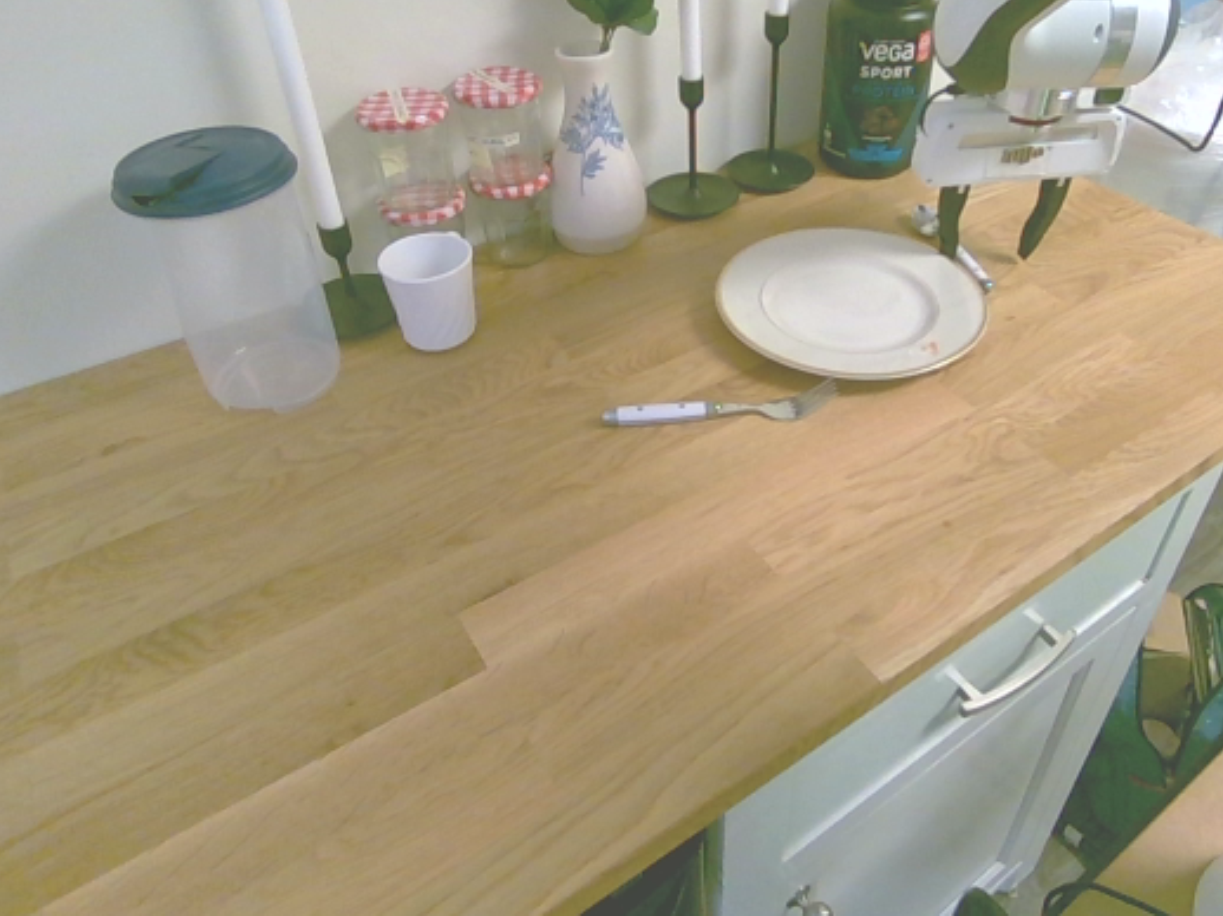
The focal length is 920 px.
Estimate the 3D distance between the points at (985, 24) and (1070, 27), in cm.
6.9
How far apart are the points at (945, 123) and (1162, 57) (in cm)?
18.7
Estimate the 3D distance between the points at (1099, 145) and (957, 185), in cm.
13.6
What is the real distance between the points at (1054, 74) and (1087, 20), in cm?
4.3
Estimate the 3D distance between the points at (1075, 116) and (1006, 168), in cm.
7.3
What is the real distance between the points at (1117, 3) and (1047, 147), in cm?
20.4
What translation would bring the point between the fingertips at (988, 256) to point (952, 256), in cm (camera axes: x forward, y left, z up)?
-2.0, 4.3, -0.2
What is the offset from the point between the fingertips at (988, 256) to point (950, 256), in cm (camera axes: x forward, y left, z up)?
-2.1, 4.5, -0.2
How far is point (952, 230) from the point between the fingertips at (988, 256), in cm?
6.7
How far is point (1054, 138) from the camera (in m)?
0.864
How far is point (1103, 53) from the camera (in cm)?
68.8
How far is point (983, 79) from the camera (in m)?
0.697
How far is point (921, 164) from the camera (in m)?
0.859
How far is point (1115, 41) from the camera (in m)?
0.681
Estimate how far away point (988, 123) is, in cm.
84.1
